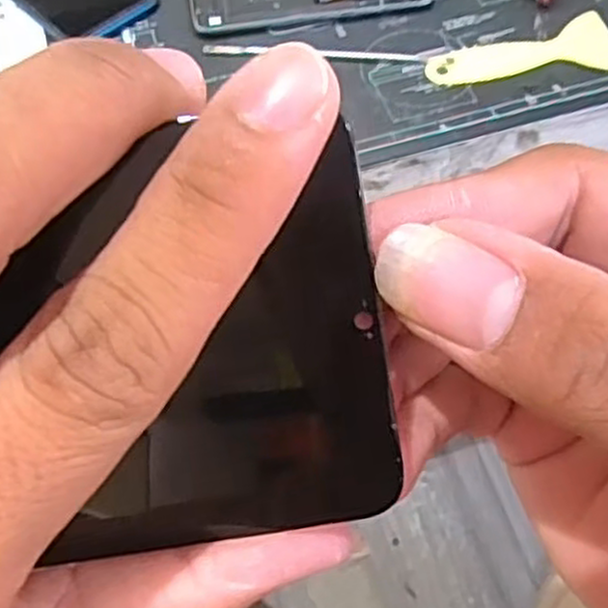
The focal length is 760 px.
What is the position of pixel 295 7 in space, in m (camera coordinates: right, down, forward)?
(-0.006, -0.201, 0.515)

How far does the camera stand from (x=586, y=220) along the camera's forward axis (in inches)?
5.17

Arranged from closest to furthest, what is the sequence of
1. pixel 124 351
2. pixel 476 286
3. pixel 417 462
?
pixel 124 351 < pixel 476 286 < pixel 417 462

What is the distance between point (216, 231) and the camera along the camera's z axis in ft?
0.329

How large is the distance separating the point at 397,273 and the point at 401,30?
1.386ft

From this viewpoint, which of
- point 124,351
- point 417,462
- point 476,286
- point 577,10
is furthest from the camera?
point 577,10

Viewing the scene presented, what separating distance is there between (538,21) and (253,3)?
189 mm

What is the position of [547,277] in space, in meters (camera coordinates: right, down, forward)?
(0.036, -0.004, 0.115)

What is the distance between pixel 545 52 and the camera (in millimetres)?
487

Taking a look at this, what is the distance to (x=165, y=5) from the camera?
0.517m

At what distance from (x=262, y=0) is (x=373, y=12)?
0.252 feet

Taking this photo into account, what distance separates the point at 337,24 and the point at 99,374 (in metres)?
0.455

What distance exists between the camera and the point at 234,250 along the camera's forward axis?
10.2 centimetres

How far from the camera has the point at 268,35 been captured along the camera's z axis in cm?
50.3

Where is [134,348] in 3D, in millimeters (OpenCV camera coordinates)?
(-22, 6, 97)

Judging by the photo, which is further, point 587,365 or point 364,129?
point 364,129

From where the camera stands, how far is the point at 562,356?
0.363 ft

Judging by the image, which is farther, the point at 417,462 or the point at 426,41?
the point at 426,41

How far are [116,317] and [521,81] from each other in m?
0.434

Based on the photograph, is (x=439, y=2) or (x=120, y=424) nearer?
(x=120, y=424)

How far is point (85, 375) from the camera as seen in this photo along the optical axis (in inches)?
3.76

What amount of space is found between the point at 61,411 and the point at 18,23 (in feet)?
1.616

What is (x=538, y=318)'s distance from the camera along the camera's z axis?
0.113m
